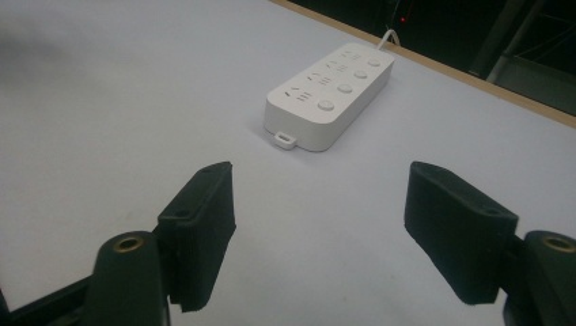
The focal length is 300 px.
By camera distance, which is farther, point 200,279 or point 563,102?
point 563,102

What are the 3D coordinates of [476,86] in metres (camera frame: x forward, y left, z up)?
(0.458, -0.294, 0.119)

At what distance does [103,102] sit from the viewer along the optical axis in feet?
0.911

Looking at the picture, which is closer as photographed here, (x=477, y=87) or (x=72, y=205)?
(x=72, y=205)

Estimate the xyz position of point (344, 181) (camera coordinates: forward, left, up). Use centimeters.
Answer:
(24.1, -4.6, -1.5)

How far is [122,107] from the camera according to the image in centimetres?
27.5

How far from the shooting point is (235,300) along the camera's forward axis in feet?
0.524

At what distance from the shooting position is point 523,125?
350 mm

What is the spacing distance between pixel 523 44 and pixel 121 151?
1.804 metres

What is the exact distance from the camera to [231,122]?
0.280 meters

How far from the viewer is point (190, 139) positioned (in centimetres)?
25.4

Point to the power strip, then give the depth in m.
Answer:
[333, 93], 0.282 m

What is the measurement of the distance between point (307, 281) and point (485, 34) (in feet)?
5.976

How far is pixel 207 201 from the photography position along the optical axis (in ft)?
0.252

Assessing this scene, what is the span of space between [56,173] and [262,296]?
0.171m

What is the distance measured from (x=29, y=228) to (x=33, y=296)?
4.7 cm

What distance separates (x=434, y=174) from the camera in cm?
8.9

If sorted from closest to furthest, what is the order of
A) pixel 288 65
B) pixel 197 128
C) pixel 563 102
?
pixel 197 128, pixel 288 65, pixel 563 102
